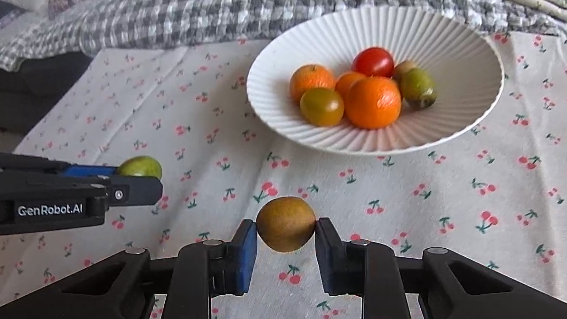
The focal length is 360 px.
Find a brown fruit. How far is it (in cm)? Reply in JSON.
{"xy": [285, 221], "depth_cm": 13.5}
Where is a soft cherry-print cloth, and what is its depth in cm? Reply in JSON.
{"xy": [551, 194], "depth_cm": 19.5}
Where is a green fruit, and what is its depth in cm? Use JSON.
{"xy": [139, 166], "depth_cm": 22.0}
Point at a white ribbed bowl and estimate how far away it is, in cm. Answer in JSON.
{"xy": [464, 65], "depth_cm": 27.5}
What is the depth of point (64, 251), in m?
0.249
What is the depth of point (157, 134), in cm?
34.4
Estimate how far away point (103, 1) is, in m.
0.570
